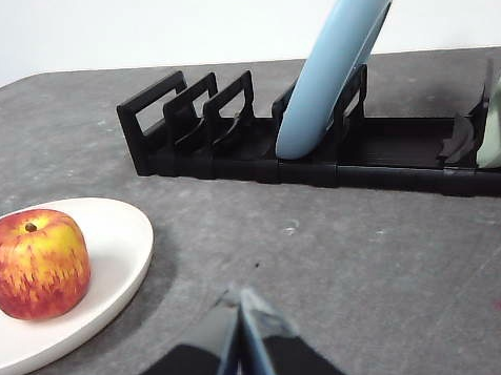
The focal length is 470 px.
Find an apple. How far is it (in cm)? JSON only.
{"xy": [33, 252], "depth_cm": 30.2}
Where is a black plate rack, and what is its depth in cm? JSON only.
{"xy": [383, 152], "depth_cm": 45.4}
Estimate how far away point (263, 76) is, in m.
0.751
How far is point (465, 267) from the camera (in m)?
0.313
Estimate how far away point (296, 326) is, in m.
0.294
